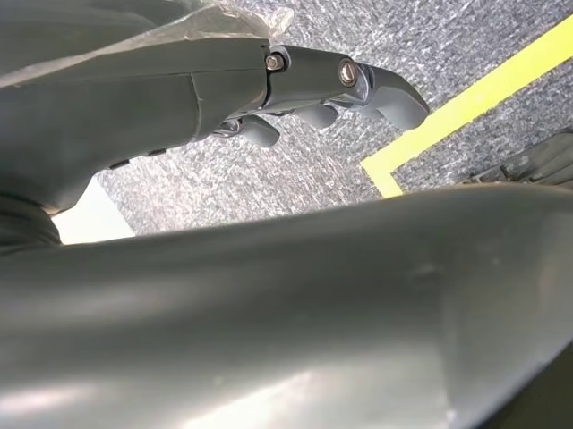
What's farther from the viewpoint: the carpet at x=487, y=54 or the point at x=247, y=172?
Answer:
The point at x=247, y=172.
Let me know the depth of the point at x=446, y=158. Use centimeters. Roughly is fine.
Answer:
~66 cm.
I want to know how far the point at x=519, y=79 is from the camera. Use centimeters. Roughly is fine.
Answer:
~55 cm.
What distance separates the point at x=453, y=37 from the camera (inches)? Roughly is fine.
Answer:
~23 in.
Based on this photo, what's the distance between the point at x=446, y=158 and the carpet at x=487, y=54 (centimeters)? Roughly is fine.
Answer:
~18 cm.
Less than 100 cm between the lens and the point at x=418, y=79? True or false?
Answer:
True.
